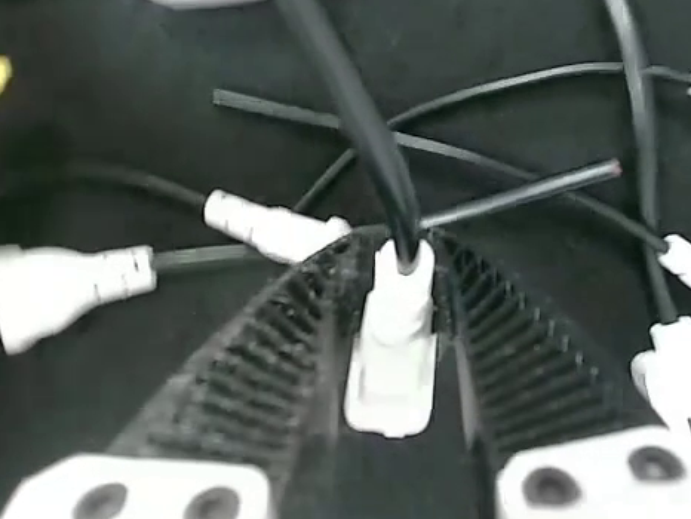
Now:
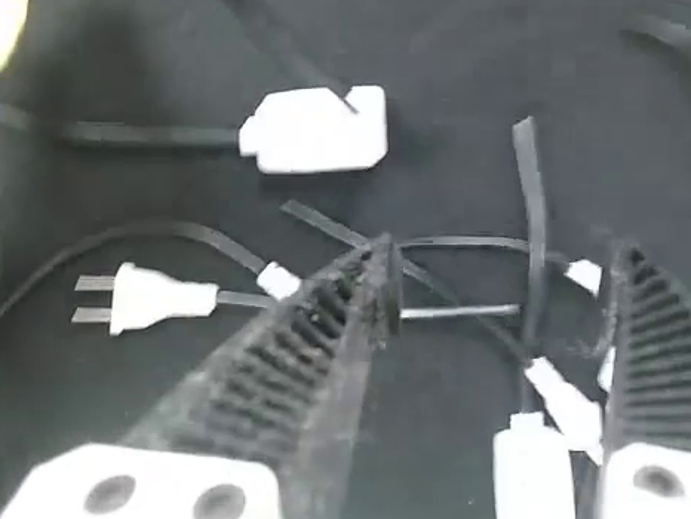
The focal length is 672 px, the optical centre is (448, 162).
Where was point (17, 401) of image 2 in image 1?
out of view
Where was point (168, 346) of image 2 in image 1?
[104, 351]
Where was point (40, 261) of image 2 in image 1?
out of view
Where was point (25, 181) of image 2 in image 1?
out of view
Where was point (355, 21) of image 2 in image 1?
out of view
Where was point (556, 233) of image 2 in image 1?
[656, 30]
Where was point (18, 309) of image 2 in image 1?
out of view
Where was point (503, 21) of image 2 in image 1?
out of view
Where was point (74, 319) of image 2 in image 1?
out of view
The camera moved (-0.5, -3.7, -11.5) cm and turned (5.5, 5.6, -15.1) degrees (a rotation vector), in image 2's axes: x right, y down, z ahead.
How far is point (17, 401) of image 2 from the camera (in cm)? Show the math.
Match in image 1: out of view, so can't triangulate
Estimated depth ≈ 27.4 cm
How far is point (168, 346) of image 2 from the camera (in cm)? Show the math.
Match in image 1: (104, 351)
Lens distortion: small
Corrected for the turn = (104, 351) rotated by (-5.5, -5.6, 15.1) degrees = (-44, 321)
Shift in x = -44 − 168 = -212 px
Pixels from centre = -44 − 448 = -492 px
Depth = (focal length × move right − pixels from centre × move ahead) ÷ shift = (672 × (-0.5) − (-492) × (-11.5)) ÷ (-212) = (-336 − 5658) ÷ (-212) = -5994 ÷ (-212) = 28.3 cm
